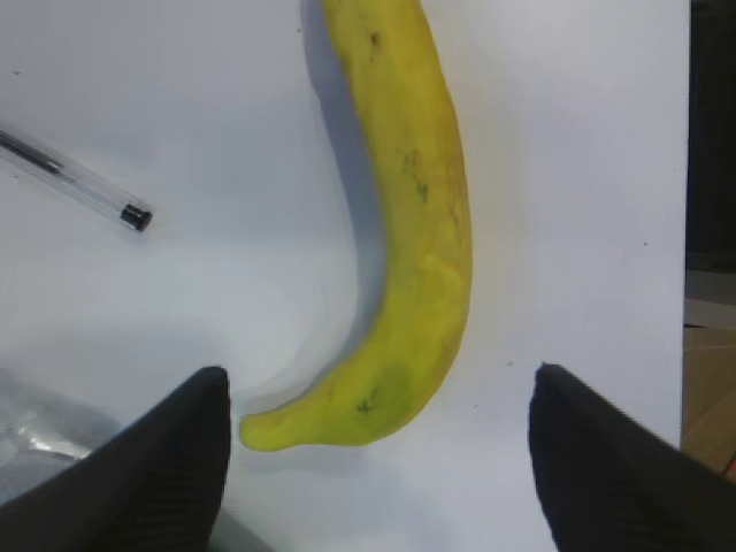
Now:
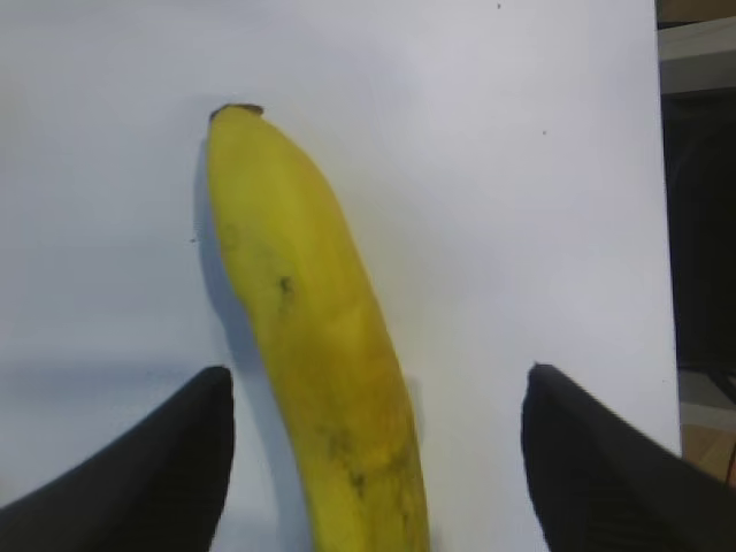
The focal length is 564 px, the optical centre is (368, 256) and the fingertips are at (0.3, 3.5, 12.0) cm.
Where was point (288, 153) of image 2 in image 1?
out of view
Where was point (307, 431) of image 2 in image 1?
[386, 152]
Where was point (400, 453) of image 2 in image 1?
[454, 172]
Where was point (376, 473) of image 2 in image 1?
[436, 183]
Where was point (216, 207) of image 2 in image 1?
out of view
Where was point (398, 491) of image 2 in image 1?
[451, 201]
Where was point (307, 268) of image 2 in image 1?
[391, 26]
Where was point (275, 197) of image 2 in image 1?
out of view
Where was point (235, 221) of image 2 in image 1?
out of view
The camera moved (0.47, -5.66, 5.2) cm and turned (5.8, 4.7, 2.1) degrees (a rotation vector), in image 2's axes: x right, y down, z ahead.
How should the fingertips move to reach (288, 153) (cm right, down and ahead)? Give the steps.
Same point in image 1: out of view, so can't triangulate
Estimated depth ~ 14.0 cm
Right of the camera = (x - centre x) * depth / focal length = (288 - 368) * 14.0 / 564 = -2.0 cm
Down from the camera = (y - centre y) * depth / focal length = (153 - 256) * 14.0 / 564 = -2.6 cm
From the fingertips = (right, down, depth) - fingertips = (-2.0, -2.6, 14.0) - (0.3, 3.5, 12.0) = (-2.3, -6.1, 2.0) cm
Between the fingers? no
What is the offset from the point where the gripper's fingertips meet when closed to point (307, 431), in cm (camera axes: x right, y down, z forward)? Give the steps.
Same point in image 1: (386, 152)
Lens distortion: small
With the camera's turn undone = (386, 152) rotated by (-5.8, -4.7, -2.1) degrees = (337, 210)
Disparity in y = 210 - 431 = -221 px
Pixels from centre = 210 - 256 = -46 px
Depth = (focal length * move down - pixels from centre * move ahead) / disparity = (564 * (-5.66) - (-46) * 5.2) / (-221) = (-3192.24 - (-239.2)) / (-221) = -2953.04 / (-221) = 13.4 cm
Right of the camera = (x - centre x) * depth / focal length = (307 - 368) * 13.4 / 564 = -1.4 cm
Down from the camera = (y - centre y) * depth / focal length = (431 - 256) * 13.4 / 564 = 4.2 cm
From the fingertips = (right, down, depth) - fingertips = (-1.4, 4.2, 13.4) - (0.3, 3.5, 12.0) = (-1.7, 0.7, 1.4) cm
Between the fingers? maybe
